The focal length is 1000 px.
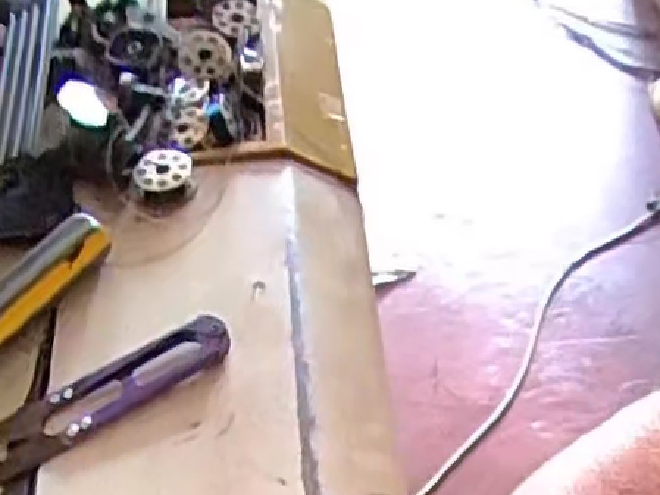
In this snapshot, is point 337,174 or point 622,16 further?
point 622,16

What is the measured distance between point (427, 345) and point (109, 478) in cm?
101.2

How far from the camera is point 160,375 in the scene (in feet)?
1.197

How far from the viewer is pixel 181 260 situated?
1.338 ft

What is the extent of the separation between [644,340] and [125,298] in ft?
3.524

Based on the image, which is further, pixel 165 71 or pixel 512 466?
pixel 512 466

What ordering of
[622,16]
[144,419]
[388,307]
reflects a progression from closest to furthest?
[144,419] < [388,307] < [622,16]

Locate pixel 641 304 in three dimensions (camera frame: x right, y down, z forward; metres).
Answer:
(0.426, 0.078, 1.357)

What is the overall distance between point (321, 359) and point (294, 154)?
0.119m

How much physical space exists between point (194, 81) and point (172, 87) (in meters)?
0.011

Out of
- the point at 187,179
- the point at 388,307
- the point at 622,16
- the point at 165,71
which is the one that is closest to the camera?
the point at 187,179

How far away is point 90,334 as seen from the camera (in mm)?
386

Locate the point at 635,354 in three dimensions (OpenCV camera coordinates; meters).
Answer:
(0.412, 0.144, 1.333)

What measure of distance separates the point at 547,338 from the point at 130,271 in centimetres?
100.3

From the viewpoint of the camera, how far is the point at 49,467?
1.126 feet

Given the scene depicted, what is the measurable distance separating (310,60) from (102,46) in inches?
4.07

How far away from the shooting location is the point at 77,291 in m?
0.393

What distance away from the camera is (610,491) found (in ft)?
0.842

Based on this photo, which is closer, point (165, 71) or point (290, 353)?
point (290, 353)

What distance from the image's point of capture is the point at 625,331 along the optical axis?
134.7 cm

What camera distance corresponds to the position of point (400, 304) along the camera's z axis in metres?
1.377

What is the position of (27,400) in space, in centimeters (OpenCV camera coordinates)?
(-11.2, 5.7, 36.9)

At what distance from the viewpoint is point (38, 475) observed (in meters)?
0.342
